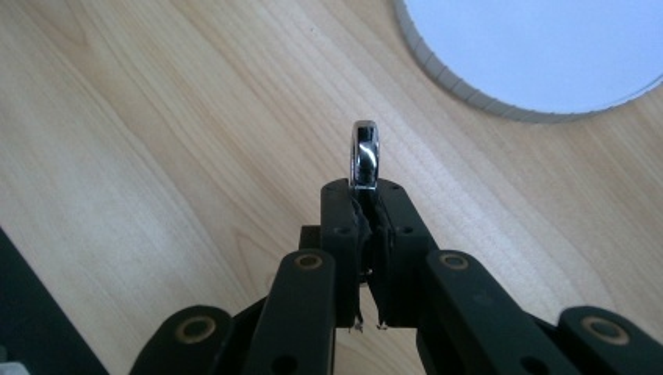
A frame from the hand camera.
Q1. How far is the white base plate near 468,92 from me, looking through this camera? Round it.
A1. Roughly 18 cm.

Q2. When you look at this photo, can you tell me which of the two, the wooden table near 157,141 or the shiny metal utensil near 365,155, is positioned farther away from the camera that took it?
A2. The wooden table.

